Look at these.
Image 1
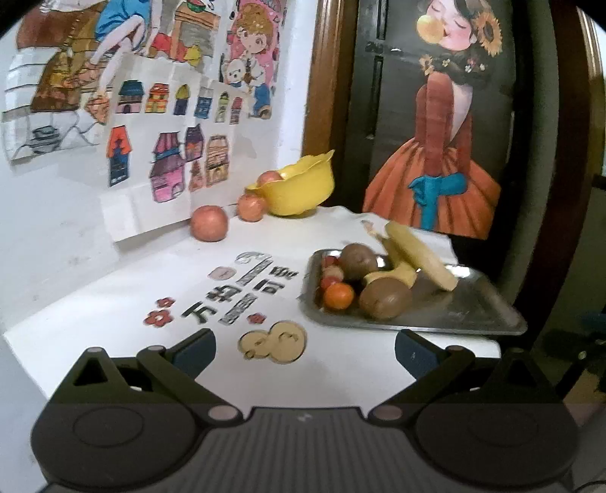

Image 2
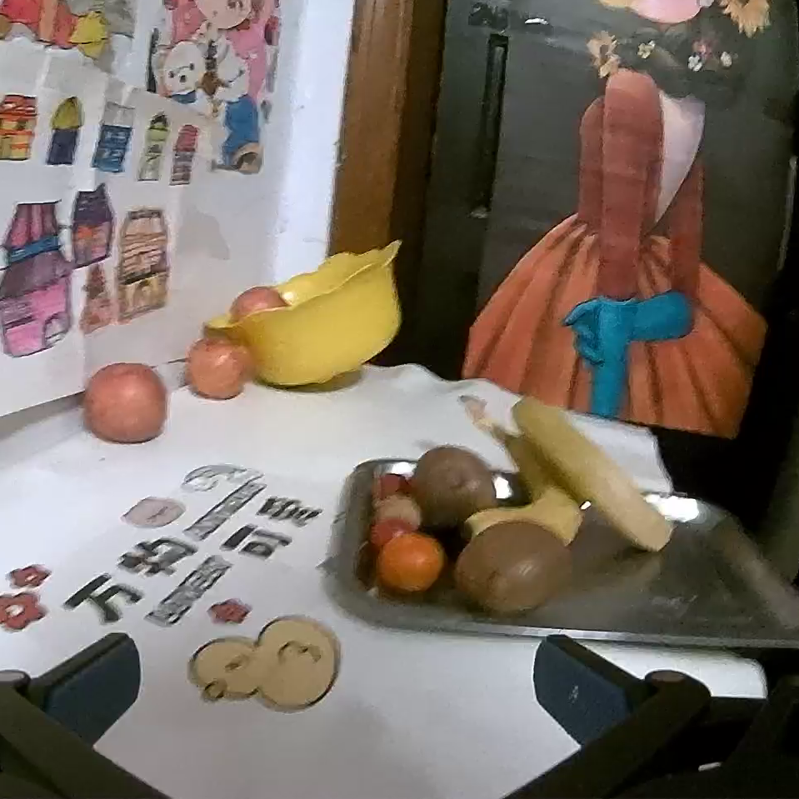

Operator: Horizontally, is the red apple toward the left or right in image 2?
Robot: left
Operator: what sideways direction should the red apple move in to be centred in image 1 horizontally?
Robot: right
